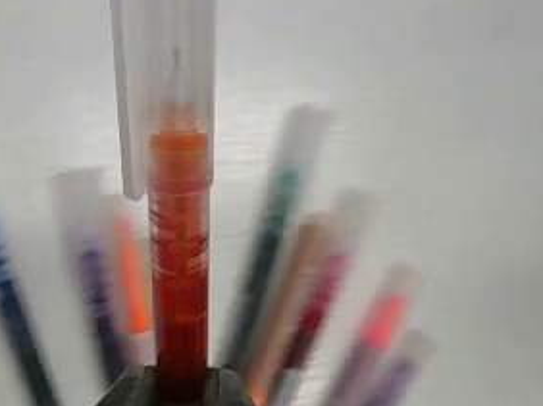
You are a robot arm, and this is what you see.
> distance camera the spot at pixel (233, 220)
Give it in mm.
The depth is 308 millimetres.
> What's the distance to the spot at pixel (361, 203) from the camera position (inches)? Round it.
Roughly 13 inches.
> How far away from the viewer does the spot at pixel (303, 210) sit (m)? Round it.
Maybe 0.32 metres.
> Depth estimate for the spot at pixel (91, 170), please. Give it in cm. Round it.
The depth is 28 centimetres.
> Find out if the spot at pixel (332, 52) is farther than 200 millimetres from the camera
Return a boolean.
True
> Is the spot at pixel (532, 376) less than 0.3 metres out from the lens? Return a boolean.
False
